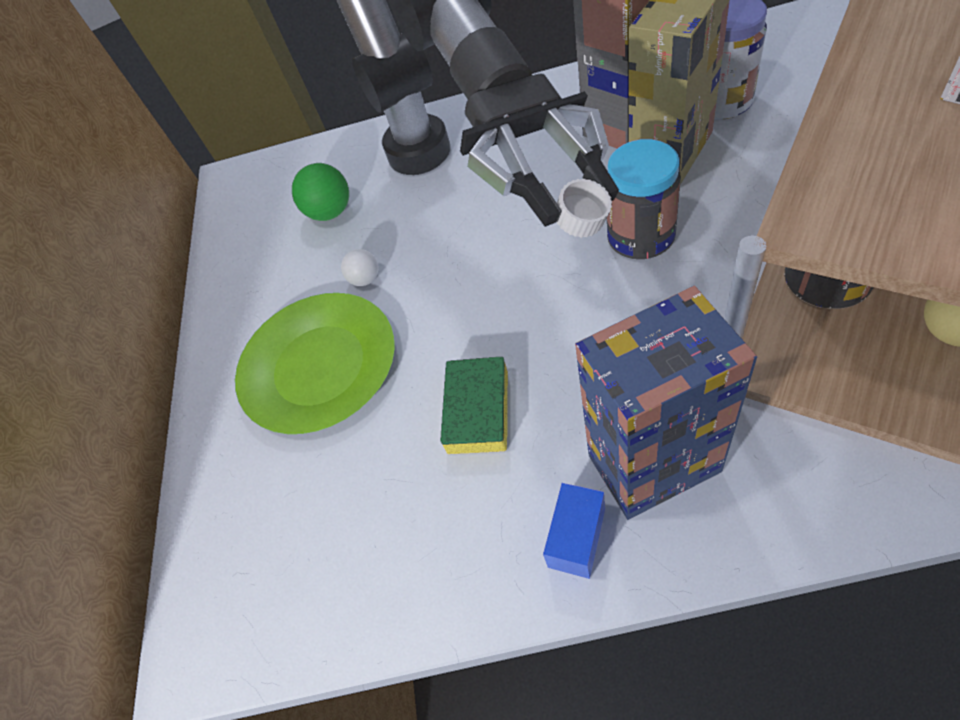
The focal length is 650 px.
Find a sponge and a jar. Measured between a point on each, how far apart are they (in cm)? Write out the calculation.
Sponge: at (475, 406), depth ≈ 57.5 cm
Jar: at (644, 199), depth ≈ 59.1 cm
Difference across the image ≈ 24.3 cm
Depth difference = 59.1 - 57.5 = 1.6 cm
Straight-line distance = sqrt(difference across the image^2 + depth difference^2) = sqrt(24.3^2 + 1.6^2) = 24.4 cm
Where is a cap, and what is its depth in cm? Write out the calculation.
Position in the image: (583, 207)
Edge pixels: (559, 196), (605, 219)
Size in pixels = sqrt((605 - 559)^2 + (219 - 196)^2) = 51 px
True size ≈ 3.8 cm
Distance from the camera = focal length * true size / size in pixels = 650 * 3.8 / 51 = 48.4 cm
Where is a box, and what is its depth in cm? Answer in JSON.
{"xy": [676, 73], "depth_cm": 59.5}
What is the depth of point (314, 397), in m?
0.64
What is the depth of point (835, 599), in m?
1.29
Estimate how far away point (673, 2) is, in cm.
59.1
